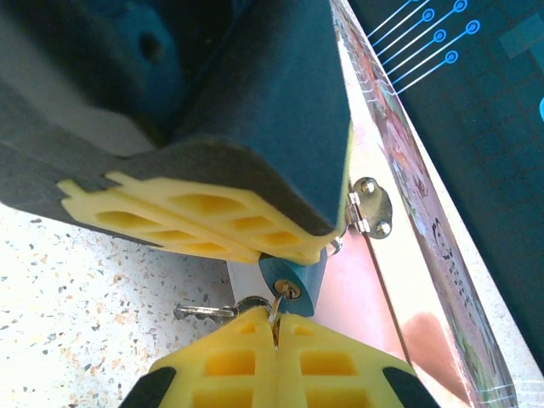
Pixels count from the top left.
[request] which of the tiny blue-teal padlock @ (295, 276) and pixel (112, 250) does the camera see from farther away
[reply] pixel (112, 250)
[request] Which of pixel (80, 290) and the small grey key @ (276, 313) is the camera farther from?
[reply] pixel (80, 290)
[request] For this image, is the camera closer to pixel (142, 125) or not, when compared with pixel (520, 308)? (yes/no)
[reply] yes
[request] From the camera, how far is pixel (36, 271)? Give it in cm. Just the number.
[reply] 15.2
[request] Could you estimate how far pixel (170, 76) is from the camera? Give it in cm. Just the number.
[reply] 3.2
